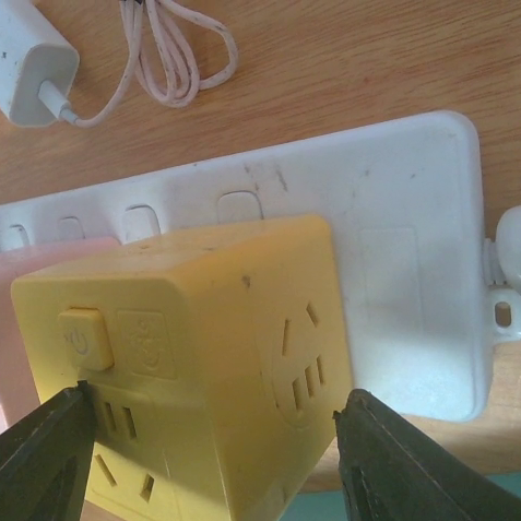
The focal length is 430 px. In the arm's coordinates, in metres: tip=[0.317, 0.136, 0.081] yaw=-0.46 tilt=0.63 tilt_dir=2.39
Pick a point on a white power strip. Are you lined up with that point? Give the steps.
White power strip: pixel (395, 186)
Spot straight below the gripper: (216, 411)
Error right in the image ~ 0.023 m
Error up in the image ~ 0.047 m
Image right, in the arm's axes = (cos(yaw), sin(yaw)) = (cos(-0.46), sin(-0.46)) = (0.896, -0.444)
Image up, in the arm's axes = (-sin(yaw), cos(yaw)) = (0.444, 0.896)
Move = error right * image right + error up * image up = 0.023 * (0.896, -0.444) + 0.047 * (0.444, 0.896) = (0.041, 0.032) m
Goal = tip + move = (0.317, 0.136) + (0.041, 0.032) = (0.358, 0.168) m
Distance to move = sqrt(0.041**2 + 0.032**2) = 0.052 m
Lined up (within 0.02 m)? 0.052 >= 0.02, so no
